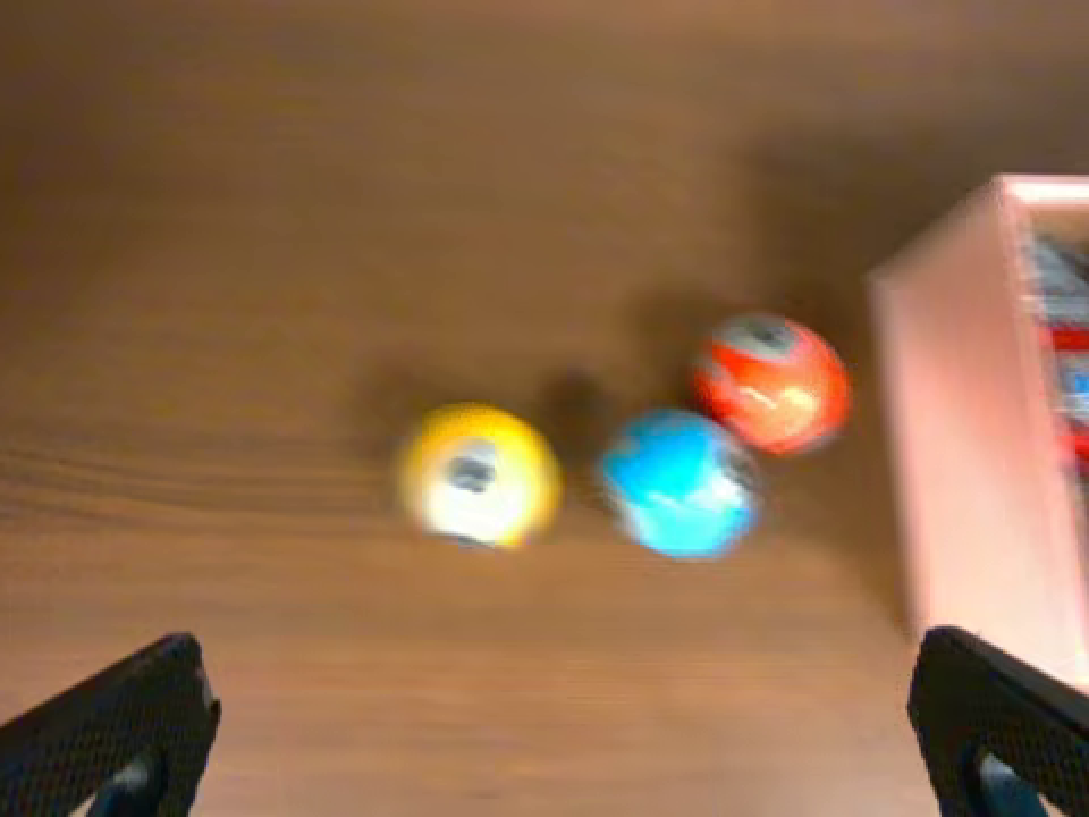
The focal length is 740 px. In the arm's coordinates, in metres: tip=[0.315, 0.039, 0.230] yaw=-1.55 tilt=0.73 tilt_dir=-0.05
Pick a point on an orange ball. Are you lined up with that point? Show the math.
Orange ball: pixel (772, 382)
Spot straight below the gripper: (532, 630)
Offset right in the picture ≈ 0.098 m
Offset up in the picture ≈ 0.102 m
Picture right, in the arm's axes = (cos(yaw), sin(yaw)) = (cos(-1.55), sin(-1.55)) = (0.021, -1.000)
Picture up, in the arm's axes = (-sin(yaw), cos(yaw)) = (1.000, 0.021)
Move = offset right · picture right + offset up · picture up = 0.098 · (0.021, -1.000) + 0.102 · (1.000, 0.021) = (0.104, -0.096) m
New position = tip + move = (0.315, 0.039) + (0.104, -0.096) = (0.419, -0.057) m
Distance to move = √(0.104² + (-0.096)²) = 0.142 m
Lined up (within 0.02 m)? 0.142 ≥ 0.02, so no
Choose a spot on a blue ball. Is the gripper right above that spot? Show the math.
Blue ball: pixel (681, 484)
Spot straight below the gripper: (532, 630)
Offset right in the picture ≈ 0.057 m
Offset up in the picture ≈ 0.058 m
Picture right, in the arm's axes = (cos(yaw), sin(yaw)) = (cos(-1.55), sin(-1.55)) = (0.021, -1.000)
Picture up, in the arm's axes = (-sin(yaw), cos(yaw)) = (1.000, 0.021)
Move = offset right · picture right + offset up · picture up = 0.057 · (0.021, -1.000) + 0.058 · (1.000, 0.021) = (0.059, -0.056) m
New position = tip + move = (0.315, 0.039) + (0.059, -0.056) = (0.374, -0.017) m
Distance to move = √(0.059² + (-0.056)²) = 0.081 m
Lined up (within 0.02 m)? 0.081 ≥ 0.02, so no
